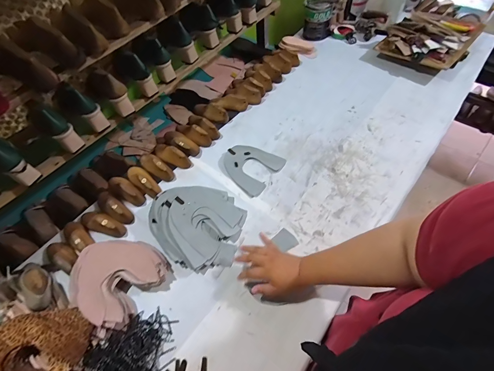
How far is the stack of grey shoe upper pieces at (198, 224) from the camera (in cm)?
70.1
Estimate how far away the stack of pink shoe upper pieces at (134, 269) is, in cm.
63.7
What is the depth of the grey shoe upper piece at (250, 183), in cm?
82.0
